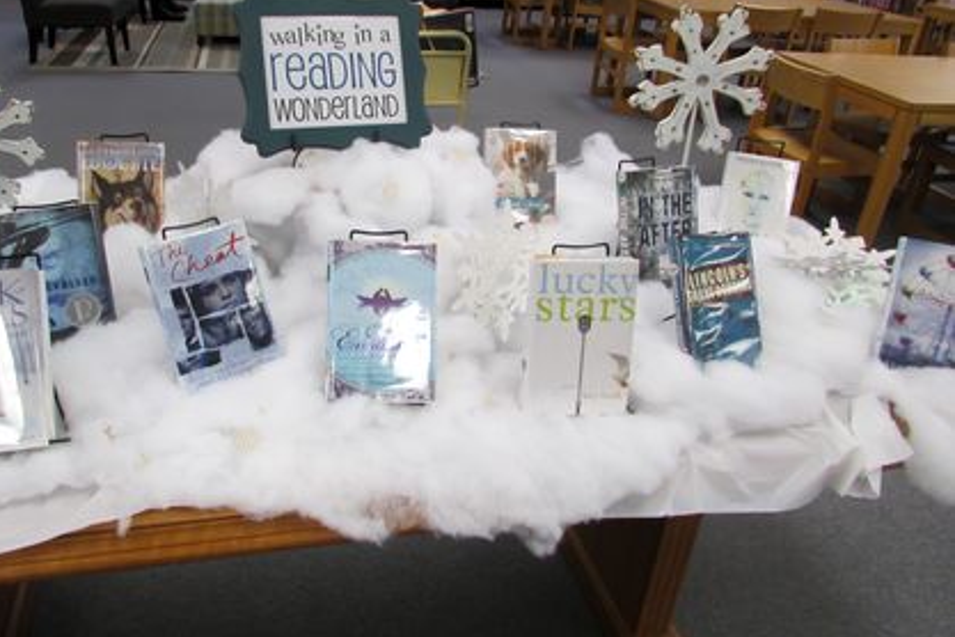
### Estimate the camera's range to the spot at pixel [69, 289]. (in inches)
52.1 inches

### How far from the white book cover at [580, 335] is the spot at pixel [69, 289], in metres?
0.709 metres

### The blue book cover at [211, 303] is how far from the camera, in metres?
1.289 metres

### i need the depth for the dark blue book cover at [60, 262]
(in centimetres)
131.6 centimetres

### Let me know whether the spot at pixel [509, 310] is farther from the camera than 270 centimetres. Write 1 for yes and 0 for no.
0

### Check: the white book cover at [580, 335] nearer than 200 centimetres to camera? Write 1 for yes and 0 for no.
1

